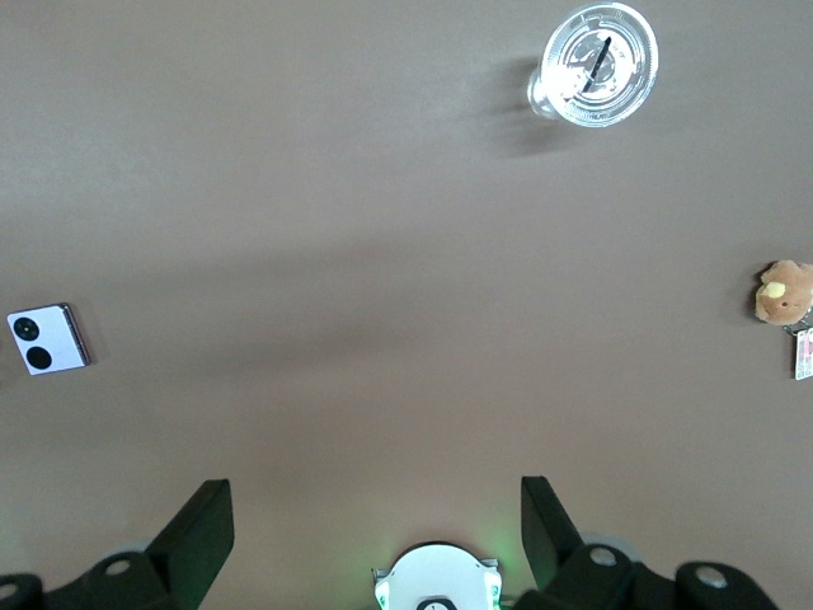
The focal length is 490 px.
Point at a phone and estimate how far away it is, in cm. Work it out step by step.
Pixel: (47, 339)
Endpoints: (37, 309), (59, 370)
Size in pixels = sqrt((59 - 37)^2 + (370 - 309)^2) = 65 px
True size ≈ 8.2 cm
Depth = focal length * true size / size in pixels = 490 * 8.2 / 65 = 61.8 cm
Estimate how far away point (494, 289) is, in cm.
60.3
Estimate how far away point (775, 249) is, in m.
0.583
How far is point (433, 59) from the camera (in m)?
0.530
